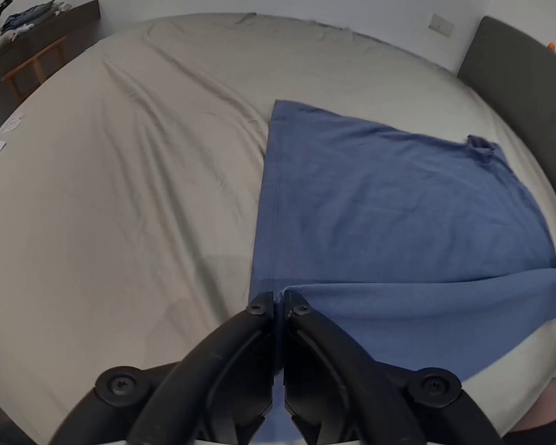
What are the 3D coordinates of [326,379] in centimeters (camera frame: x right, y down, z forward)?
(1.6, 5.3, 6.1)

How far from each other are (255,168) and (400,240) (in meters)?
0.190

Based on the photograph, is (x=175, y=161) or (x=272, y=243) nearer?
(x=272, y=243)

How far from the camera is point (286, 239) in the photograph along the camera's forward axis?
0.215 m

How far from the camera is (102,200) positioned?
0.209 meters

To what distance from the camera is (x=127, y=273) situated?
0.178 meters

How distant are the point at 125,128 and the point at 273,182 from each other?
25.4cm

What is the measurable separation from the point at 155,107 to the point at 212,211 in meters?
0.240

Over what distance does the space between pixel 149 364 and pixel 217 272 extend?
0.107 m

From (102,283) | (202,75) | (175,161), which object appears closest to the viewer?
(102,283)

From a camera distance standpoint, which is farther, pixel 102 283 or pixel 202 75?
pixel 202 75

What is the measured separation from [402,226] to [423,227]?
0.116ft

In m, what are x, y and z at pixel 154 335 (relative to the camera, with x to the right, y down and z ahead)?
(-0.106, 0.101, 0.158)

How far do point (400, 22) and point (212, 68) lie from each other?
112.2 cm

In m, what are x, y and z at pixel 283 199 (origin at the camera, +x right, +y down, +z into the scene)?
(0.006, -0.025, 0.237)

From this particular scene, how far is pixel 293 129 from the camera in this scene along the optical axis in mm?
297

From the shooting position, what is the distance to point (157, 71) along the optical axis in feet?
1.208

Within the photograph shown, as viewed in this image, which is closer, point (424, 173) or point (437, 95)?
point (424, 173)

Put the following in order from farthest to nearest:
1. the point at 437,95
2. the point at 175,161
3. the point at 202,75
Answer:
the point at 437,95 > the point at 202,75 > the point at 175,161

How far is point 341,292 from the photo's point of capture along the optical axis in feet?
0.594

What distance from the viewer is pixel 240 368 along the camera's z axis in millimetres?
66

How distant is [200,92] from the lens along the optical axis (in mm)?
331

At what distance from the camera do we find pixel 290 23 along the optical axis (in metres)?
0.709
